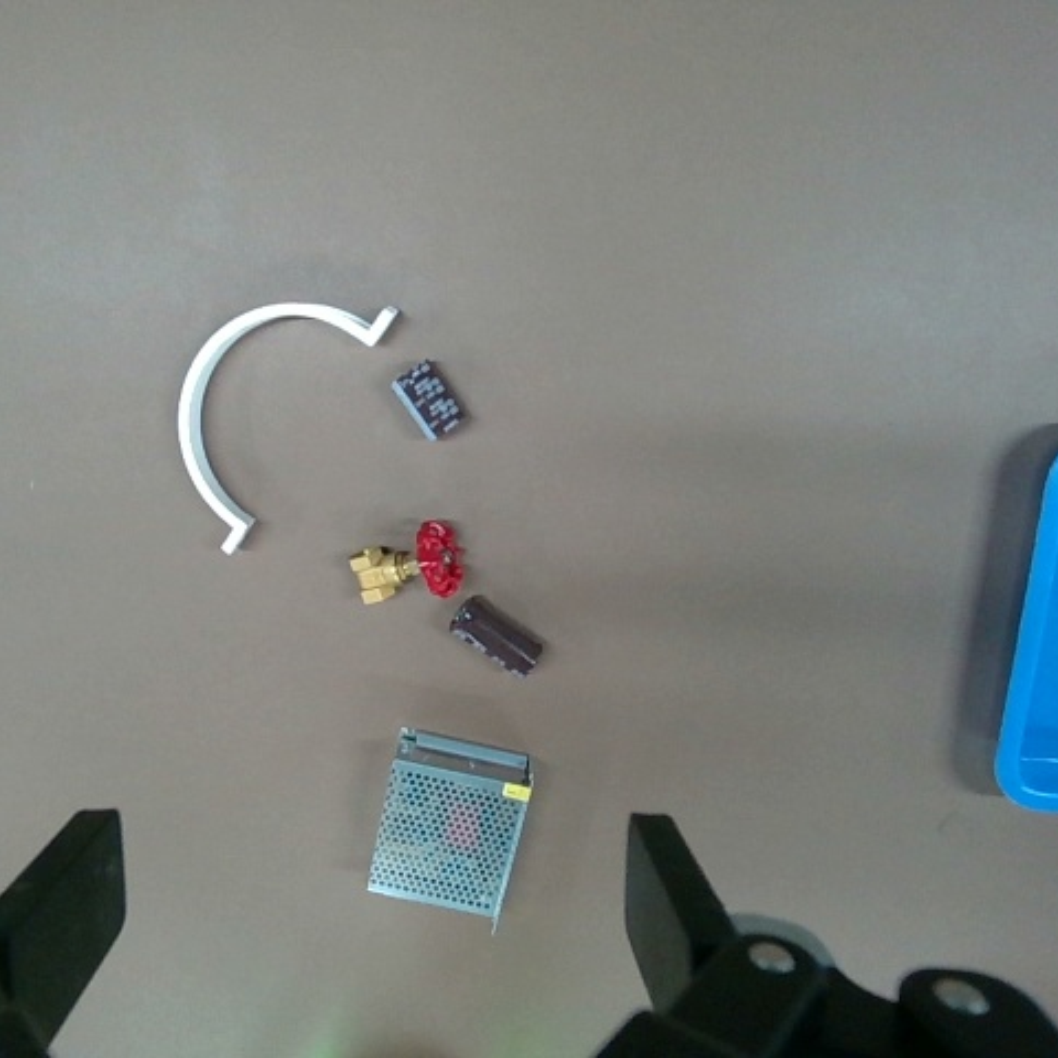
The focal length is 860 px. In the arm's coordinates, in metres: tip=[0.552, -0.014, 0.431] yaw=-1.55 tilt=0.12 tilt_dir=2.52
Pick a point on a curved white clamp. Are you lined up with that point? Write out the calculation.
Curved white clamp: pixel (369, 331)
Spot straight below the gripper: (458, 511)
Error right in the picture ≈ -0.054 m
Error up in the picture ≈ 0.121 m
Picture right, in the arm's axes = (cos(yaw), sin(yaw)) = (cos(-1.55), sin(-1.55)) = (0.021, -1.000)
Picture up, in the arm's axes = (-sin(yaw), cos(yaw)) = (1.000, 0.021)
Move = error right × picture right + error up × picture up = -0.054 × (0.021, -1.000) + 0.121 × (1.000, 0.021) = (0.120, 0.057) m
New position = tip + move = (0.552, -0.014) + (0.120, 0.057) = (0.672, 0.043) m
Distance to move = √(0.120² + 0.057²) = 0.133 m
Lined up (within 0.02 m)? 0.133 ≥ 0.02, so no
